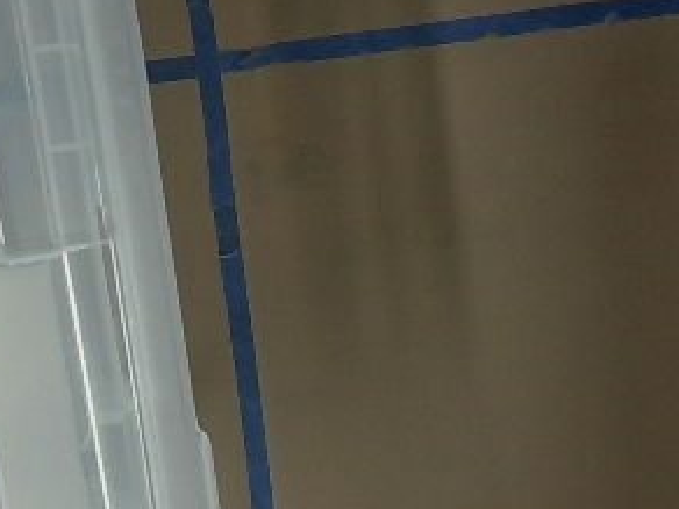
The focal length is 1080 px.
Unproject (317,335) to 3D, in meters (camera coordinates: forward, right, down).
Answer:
(0.488, -0.010, 0.037)

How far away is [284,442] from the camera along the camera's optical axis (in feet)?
1.62

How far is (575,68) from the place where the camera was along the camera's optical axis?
18.97 inches

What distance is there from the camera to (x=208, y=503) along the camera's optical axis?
0.34 meters

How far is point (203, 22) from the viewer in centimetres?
46.1

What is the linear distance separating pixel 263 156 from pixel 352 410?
0.12 meters

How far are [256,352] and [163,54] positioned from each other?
0.14 m

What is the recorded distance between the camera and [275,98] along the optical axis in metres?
0.47

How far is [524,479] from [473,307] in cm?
8.5

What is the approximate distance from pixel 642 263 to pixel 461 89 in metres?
0.11

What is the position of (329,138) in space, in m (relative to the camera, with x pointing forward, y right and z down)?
(0.475, -0.005, -0.051)

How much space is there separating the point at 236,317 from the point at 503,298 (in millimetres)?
120

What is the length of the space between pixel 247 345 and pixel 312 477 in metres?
0.07

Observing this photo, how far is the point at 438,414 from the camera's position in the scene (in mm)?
500

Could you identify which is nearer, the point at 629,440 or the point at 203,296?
the point at 203,296

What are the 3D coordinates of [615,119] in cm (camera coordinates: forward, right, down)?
(48.7, 12.0, -5.9)

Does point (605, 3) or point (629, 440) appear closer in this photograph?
point (605, 3)

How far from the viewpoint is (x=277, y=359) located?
1.600 feet

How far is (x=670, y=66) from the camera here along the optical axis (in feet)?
1.59

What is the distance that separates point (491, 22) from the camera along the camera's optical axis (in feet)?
1.56
